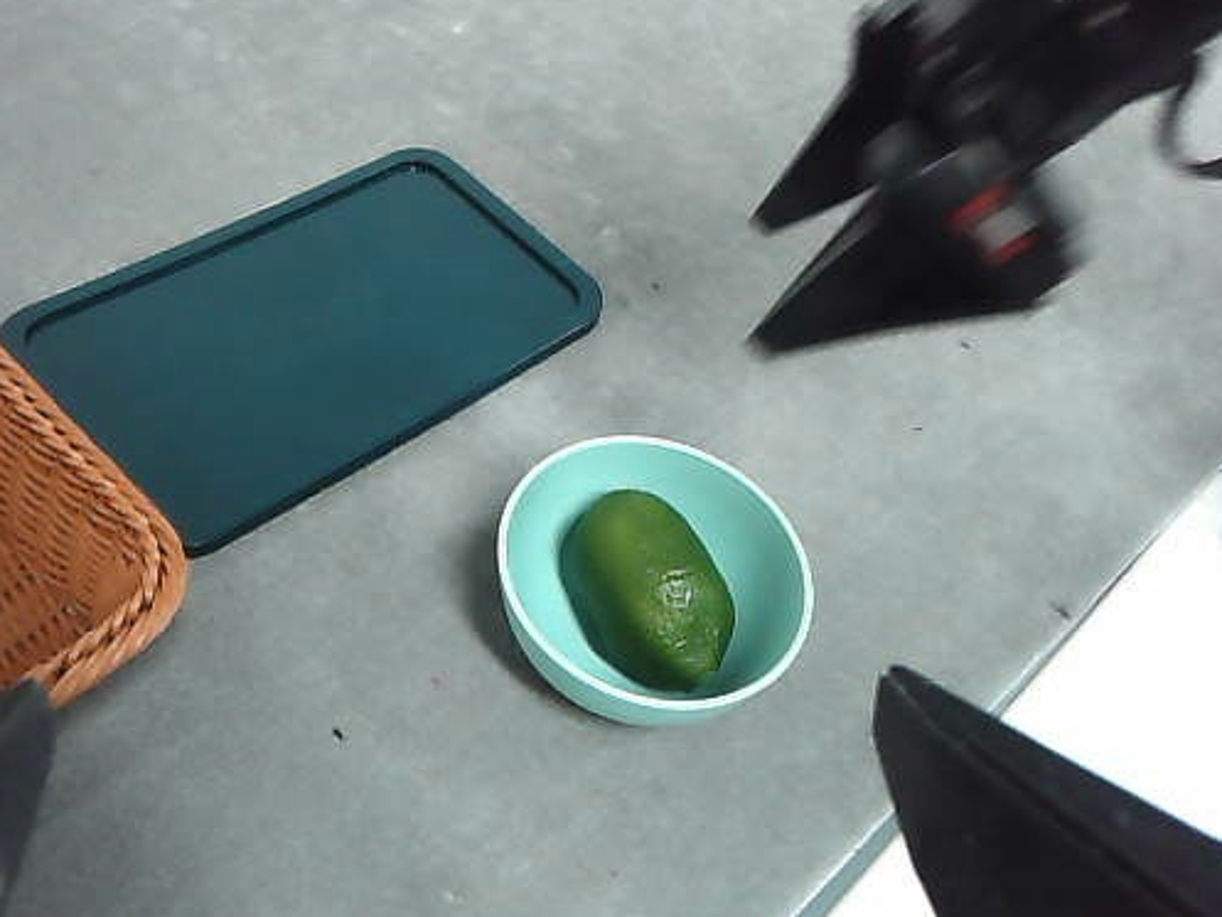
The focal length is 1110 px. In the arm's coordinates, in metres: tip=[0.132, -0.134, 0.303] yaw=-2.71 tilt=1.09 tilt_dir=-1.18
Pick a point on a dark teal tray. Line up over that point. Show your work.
Dark teal tray: at (303, 338)
Going straight down, the gripper lands: below the picture
Offset right in the picture ≈ -0.059 m
Offset up in the picture ≈ 0.335 m
Picture right, in the arm's axes = (cos(yaw), sin(yaw)) = (cos(-2.71), sin(-2.71)) = (-0.908, -0.418)
Picture up, in the arm's axes = (-sin(yaw), cos(yaw)) = (0.418, -0.908)
Move = offset right · picture right + offset up · picture up = -0.059 · (-0.908, -0.418) + 0.335 · (0.418, -0.908) = (0.194, -0.280) m
Target = tip + move = (0.132, -0.134) + (0.194, -0.280) = (0.326, -0.414) m
Length of the move = √(0.194² + (-0.280)²) = 0.341 m
Already lined up (within 0.02 m)? 0.341 ≥ 0.02, so no
